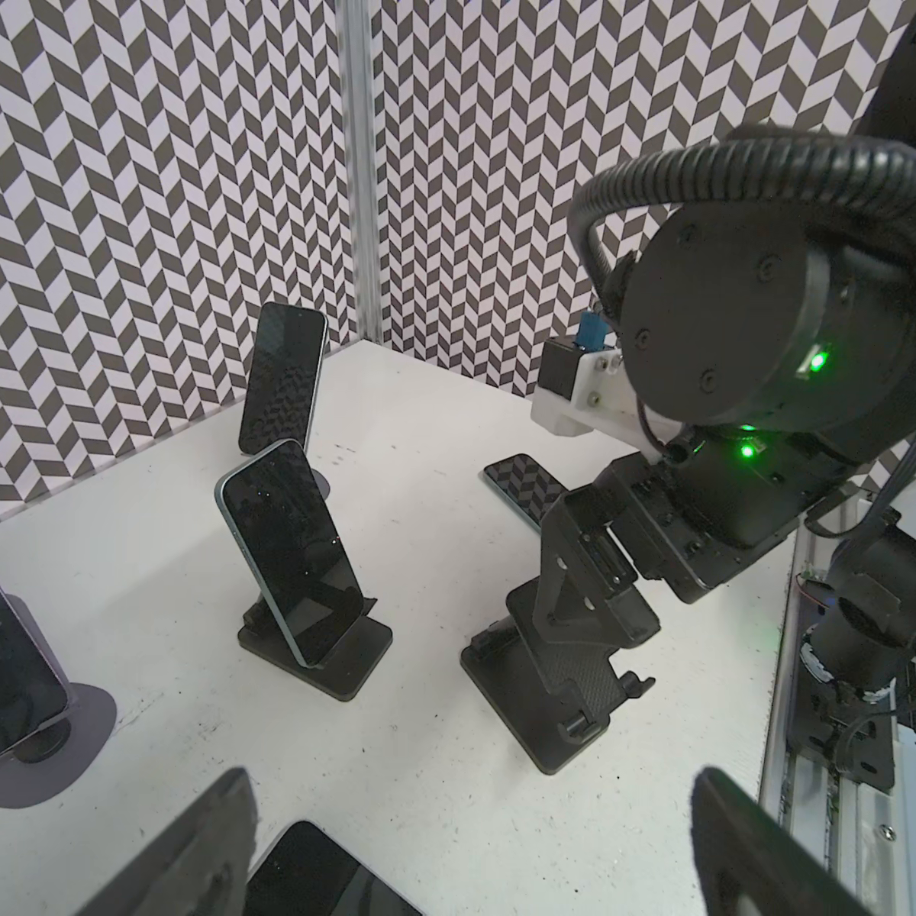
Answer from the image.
With x increasing rightward, is the step dx from the dark phone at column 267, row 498 to the image centre positive?
=> Yes
Suppose someone nudged the dark phone closer to the gripper. In the camera's view, would it shift left or right?
=> Right
